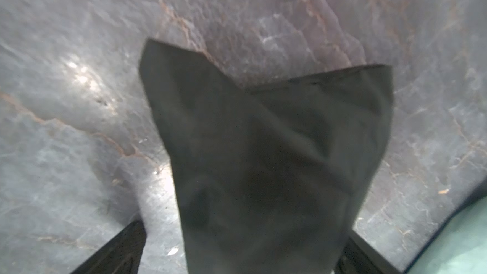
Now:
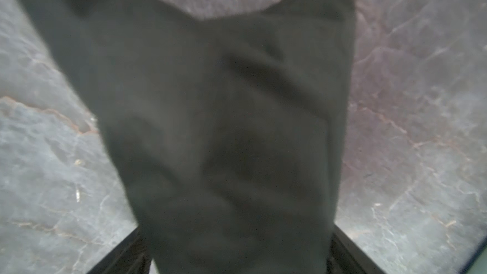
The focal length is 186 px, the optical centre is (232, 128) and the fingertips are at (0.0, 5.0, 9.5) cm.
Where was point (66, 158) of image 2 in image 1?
[104, 177]
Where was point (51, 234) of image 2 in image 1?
[71, 247]
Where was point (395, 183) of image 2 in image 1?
[375, 202]
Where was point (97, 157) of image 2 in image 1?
[135, 177]
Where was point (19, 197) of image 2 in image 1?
[45, 212]
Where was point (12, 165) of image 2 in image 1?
[45, 183]
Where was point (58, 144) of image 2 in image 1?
[99, 164]
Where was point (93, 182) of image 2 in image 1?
[127, 199]
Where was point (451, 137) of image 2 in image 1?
[418, 170]
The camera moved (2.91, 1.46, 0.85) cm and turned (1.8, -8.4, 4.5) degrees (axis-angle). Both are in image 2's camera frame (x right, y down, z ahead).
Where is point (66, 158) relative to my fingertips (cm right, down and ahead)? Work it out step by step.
In image 1: (104, 177)
Lens distortion: small
Corrected for the turn = (104, 177) rotated by (-1.8, 8.4, -4.5) degrees = (144, 187)
Parallax in x = 144 - 66 = 78 px
Pixels from centre = 144 - 232 = -88 px
Depth = (focal length * move right - pixels from centre * move ahead) / parallax = (186 * 2.91 - (-88) * 0.85) / 78 = (541.26 - (-74.8)) / 78 = 616.06 / 78 = 7.9 cm
Right of the camera = (x - centre x) * depth / focal length = (66 - 232) * 7.9 / 186 = -7.1 cm
Down from the camera = (y - centre y) * depth / focal length = (158 - 128) * 7.9 / 186 = 1.3 cm
From the fingertips = (right, down, depth) - fingertips = (-7.1, 1.3, 7.9) - (0.0, 5.0, 9.5) = (-7.1, -3.7, -1.6) cm
Between the fingers? no
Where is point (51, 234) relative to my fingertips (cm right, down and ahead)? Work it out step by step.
In image 1: (71, 247)
Lens distortion: small
Corrected for the turn = (71, 247) rotated by (-1.8, 8.4, -4.5) degrees = (120, 253)
Parallax in x = 120 - 51 = 69 px
Pixels from centre = 120 - 232 = -112 px
Depth = (focal length * move right - pixels from centre * move ahead) / parallax = (186 * 2.91 - (-112) * 0.85) / 69 = (541.26 - (-95.2)) / 69 = 636.46 / 69 = 9.2 cm
Right of the camera ≈ -9.1 cm
Down from the camera ≈ 4.9 cm
From the fingertips = (right, down, depth) - fingertips = (-9.1, 4.9, 9.2) - (0.0, 5.0, 9.5) = (-9.1, -0.1, -0.3) cm
Between the fingers? no
